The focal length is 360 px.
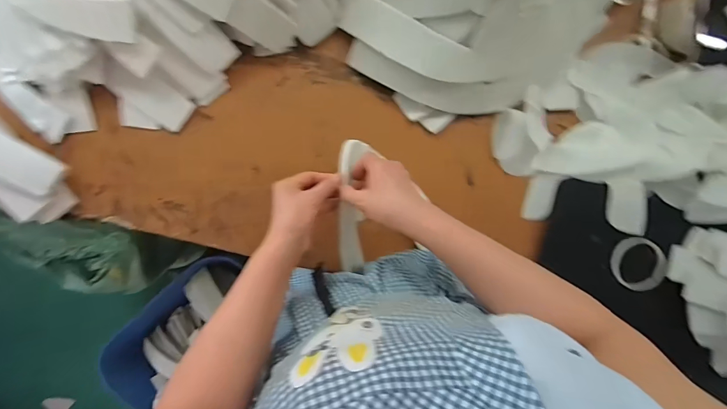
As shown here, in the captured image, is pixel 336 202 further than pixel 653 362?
Yes

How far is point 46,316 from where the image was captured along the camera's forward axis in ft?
4.700

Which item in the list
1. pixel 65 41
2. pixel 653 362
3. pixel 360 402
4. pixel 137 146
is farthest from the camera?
pixel 137 146

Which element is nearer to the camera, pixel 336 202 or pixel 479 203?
pixel 336 202

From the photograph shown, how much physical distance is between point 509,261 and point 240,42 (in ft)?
1.609

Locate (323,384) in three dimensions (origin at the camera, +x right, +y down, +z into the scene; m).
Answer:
(-0.025, 0.114, 0.230)

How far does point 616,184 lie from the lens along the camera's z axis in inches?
23.83

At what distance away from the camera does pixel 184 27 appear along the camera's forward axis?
0.503 m

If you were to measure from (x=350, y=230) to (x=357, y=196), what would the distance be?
10.0 centimetres

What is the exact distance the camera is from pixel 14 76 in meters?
0.544

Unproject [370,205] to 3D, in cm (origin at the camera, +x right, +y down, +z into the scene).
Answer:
(0.8, 0.2, 43.6)

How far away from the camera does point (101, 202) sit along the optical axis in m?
0.584

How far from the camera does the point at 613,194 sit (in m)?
0.612

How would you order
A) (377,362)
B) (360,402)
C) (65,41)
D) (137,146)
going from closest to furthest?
(360,402)
(377,362)
(65,41)
(137,146)

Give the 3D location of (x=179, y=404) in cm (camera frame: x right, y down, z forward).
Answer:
(-17.4, 18.9, 33.5)

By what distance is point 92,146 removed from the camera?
0.575 metres

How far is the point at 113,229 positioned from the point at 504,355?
652 millimetres

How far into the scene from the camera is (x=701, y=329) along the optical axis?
1.927ft

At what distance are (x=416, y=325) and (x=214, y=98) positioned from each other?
485mm

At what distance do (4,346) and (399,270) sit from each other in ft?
5.446

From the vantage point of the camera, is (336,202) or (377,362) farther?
(336,202)

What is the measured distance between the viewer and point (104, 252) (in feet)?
1.987

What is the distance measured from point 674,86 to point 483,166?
1.000ft
